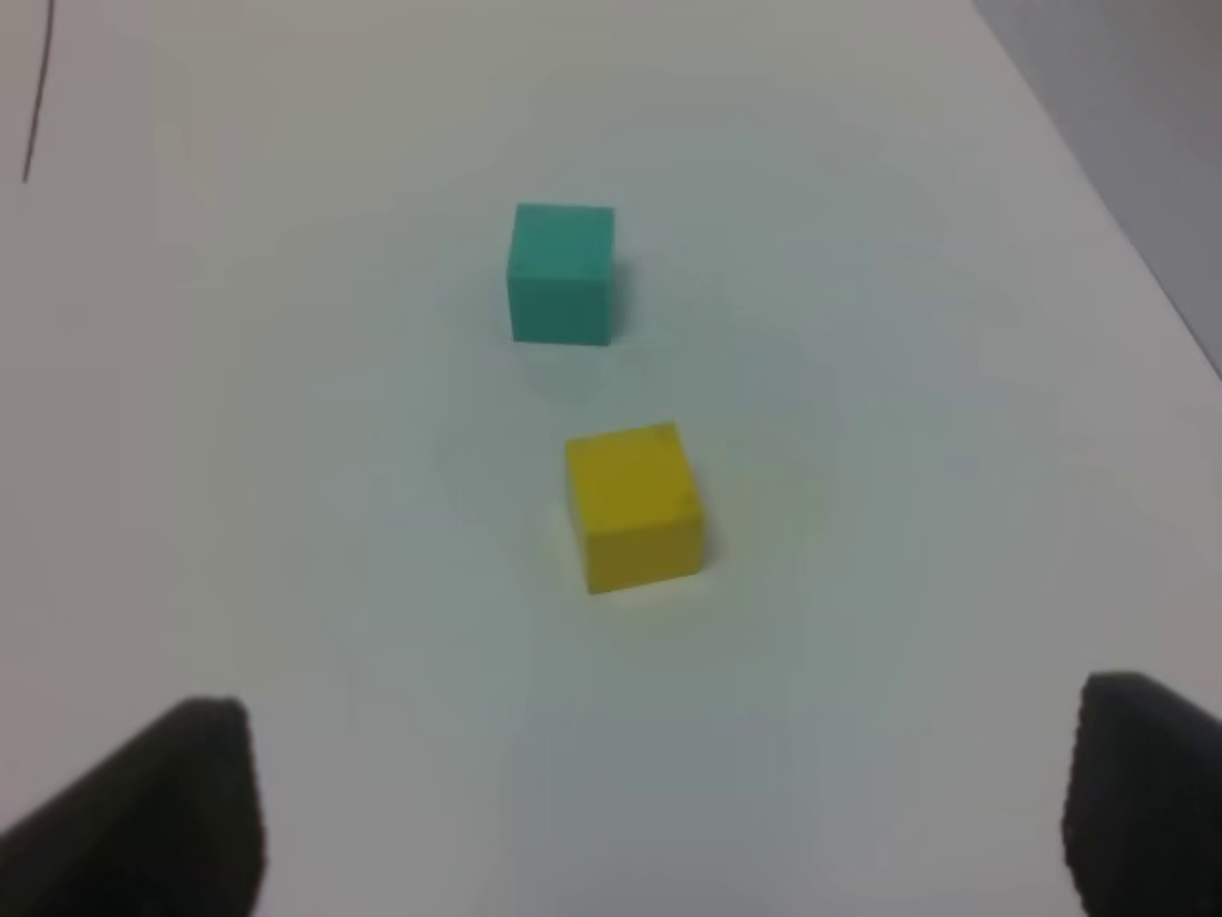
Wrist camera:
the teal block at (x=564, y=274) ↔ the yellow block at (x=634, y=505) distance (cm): 12.0
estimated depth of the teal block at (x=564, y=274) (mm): 470
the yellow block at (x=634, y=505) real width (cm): 4.4
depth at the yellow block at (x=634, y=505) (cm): 39.6
